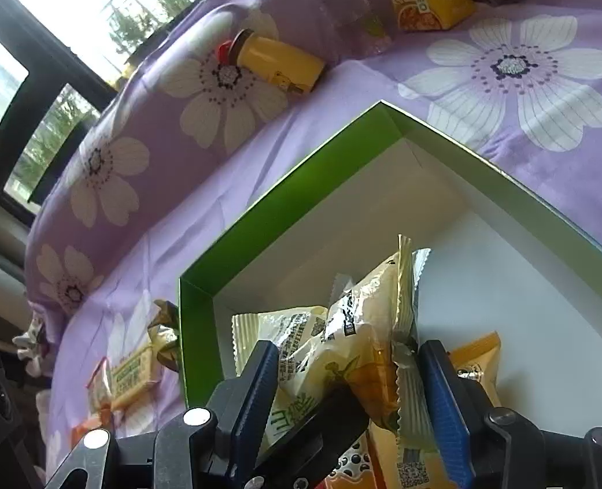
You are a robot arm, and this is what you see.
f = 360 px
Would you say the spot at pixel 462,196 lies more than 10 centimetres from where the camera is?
Yep.
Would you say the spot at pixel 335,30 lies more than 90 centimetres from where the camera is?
Nope.
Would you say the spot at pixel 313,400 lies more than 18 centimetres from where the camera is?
Nope.
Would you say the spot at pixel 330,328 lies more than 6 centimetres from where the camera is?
Yep.
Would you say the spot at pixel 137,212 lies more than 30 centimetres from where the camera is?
Yep.
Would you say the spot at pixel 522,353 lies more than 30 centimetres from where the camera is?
Nope.
